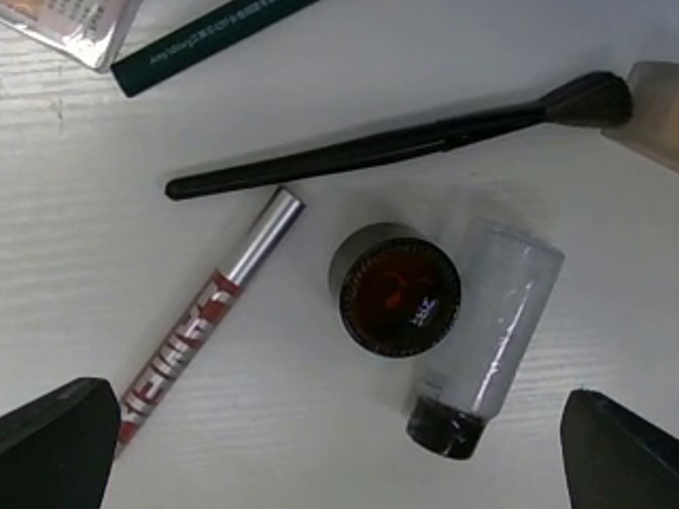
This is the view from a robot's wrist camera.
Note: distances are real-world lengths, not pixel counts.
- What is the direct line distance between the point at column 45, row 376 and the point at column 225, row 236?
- 8.7 cm
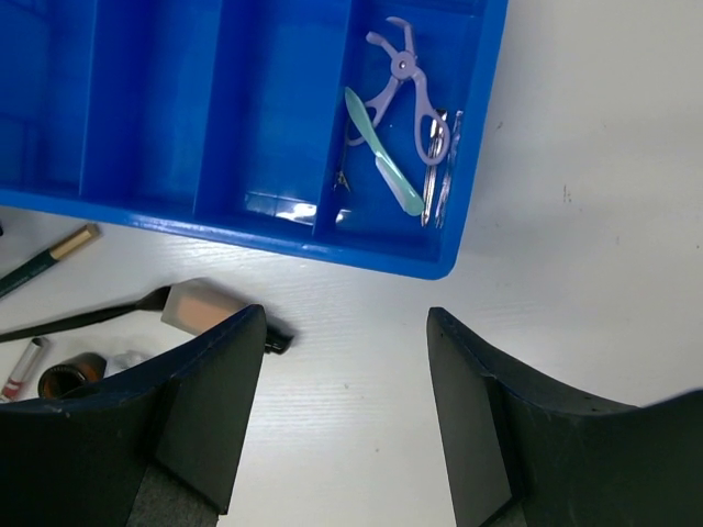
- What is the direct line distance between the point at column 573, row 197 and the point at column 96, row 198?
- 35.3 cm
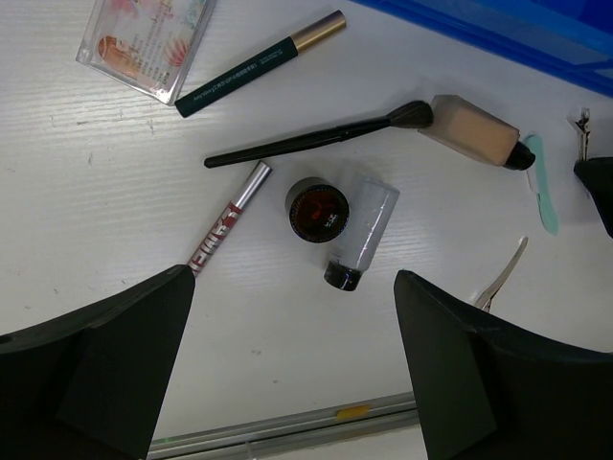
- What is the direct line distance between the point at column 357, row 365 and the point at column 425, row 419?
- 27.5 cm
